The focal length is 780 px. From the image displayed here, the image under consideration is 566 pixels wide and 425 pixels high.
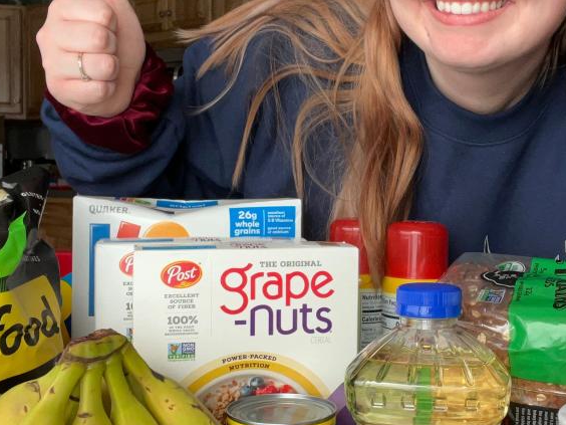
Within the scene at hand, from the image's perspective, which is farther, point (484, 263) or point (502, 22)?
point (502, 22)

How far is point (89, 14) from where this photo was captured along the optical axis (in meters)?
0.86

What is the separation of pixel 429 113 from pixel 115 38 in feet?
1.47

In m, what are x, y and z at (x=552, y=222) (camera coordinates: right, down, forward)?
(0.38, 0.01, 1.06)

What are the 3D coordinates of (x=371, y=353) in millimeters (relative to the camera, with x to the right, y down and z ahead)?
(75, 117, 645)

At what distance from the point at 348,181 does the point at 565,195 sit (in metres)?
0.31

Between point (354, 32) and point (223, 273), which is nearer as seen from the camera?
point (223, 273)

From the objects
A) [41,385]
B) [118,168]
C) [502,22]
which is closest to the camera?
[41,385]

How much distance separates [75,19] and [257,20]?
398mm

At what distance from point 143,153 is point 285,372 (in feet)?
1.55

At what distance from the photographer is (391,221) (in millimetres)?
1045

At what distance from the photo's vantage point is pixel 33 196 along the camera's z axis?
711 mm

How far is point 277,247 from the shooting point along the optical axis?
71cm

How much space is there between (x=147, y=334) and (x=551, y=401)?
346mm

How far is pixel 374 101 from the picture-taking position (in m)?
1.07

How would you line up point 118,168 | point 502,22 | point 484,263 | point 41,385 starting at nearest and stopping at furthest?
point 41,385, point 484,263, point 502,22, point 118,168

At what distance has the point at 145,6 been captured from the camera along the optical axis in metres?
5.23

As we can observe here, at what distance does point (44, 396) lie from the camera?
59 centimetres

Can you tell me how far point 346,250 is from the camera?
2.28ft

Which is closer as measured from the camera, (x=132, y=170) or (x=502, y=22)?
(x=502, y=22)

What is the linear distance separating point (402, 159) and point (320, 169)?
0.13 meters

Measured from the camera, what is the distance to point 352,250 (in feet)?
2.27

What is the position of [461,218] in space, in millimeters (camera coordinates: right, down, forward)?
(252, 8, 1079)
